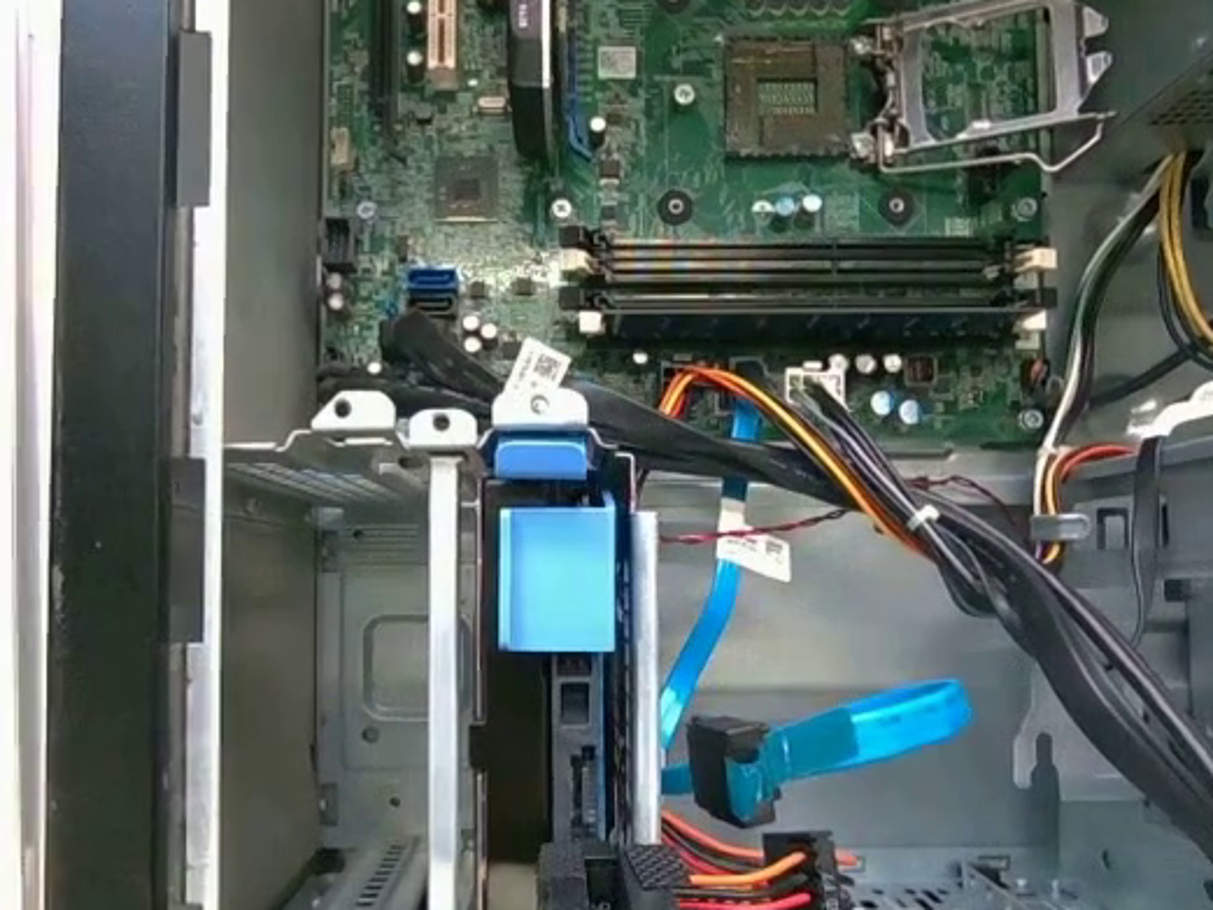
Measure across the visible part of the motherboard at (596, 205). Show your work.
Actual size ~ 24.1 cm
Edge pixels: (327, 205), (1041, 205)
Apparent size = 1041 - 327 = 714 px
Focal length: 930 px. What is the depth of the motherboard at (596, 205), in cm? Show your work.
Distance = focal length * actual size / apparent size = 930 * 24.1 / 714 = 31.4 cm
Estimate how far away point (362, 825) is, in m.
0.320
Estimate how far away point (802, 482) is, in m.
0.260
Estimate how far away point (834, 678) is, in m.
0.323
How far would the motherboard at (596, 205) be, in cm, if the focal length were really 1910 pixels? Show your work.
Distance = focal length * actual size / apparent size = 1910 * 24.1 / 714 = 64.5 cm
